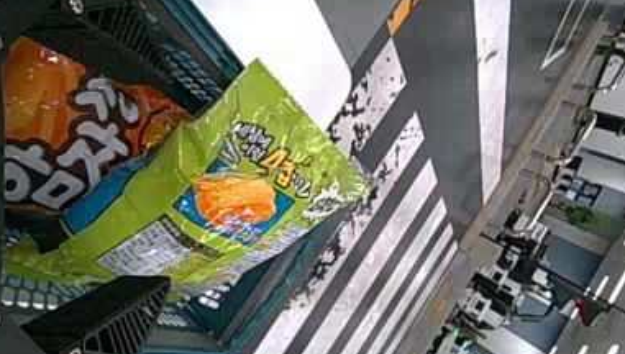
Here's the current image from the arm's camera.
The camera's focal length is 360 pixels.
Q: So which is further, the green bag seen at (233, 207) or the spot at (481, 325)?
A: the spot at (481, 325)
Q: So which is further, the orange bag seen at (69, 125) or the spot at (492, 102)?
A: the spot at (492, 102)
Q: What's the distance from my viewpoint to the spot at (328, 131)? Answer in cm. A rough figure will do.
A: about 187 centimeters
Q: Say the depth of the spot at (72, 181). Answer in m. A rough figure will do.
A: about 0.24 meters
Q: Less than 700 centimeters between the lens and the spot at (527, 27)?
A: yep
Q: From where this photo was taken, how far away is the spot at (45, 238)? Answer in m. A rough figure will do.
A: about 0.24 meters
